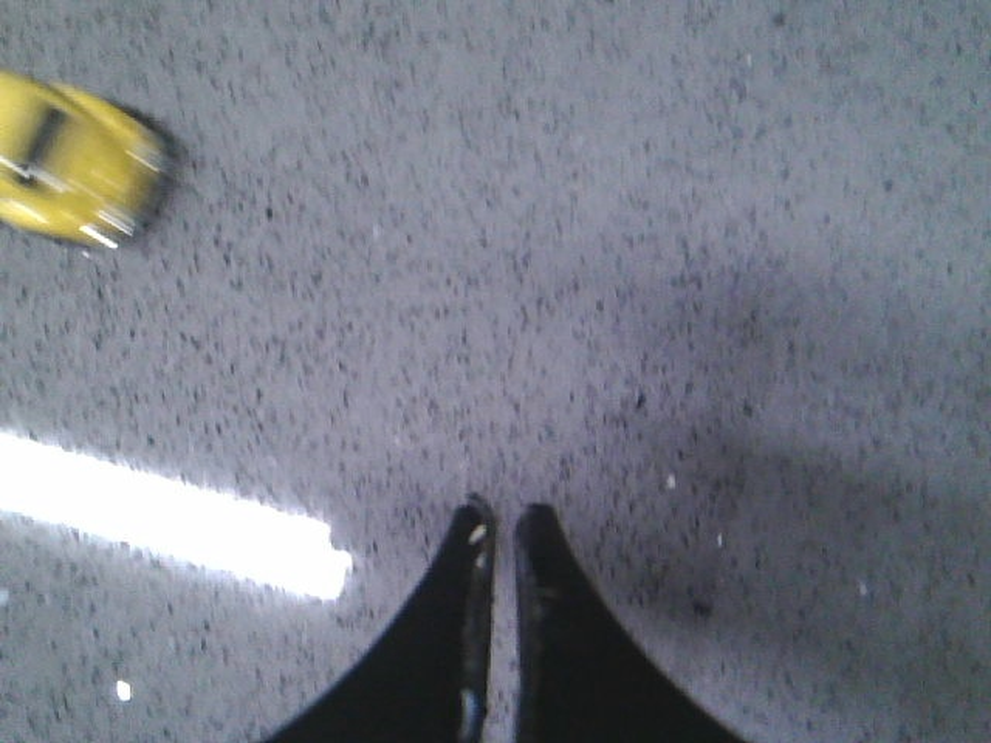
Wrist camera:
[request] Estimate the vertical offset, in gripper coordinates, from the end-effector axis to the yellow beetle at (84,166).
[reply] up: 44 mm
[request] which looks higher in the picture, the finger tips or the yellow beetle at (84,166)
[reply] the yellow beetle at (84,166)
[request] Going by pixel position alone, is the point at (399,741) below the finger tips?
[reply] yes
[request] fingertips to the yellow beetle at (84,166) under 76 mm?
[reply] no
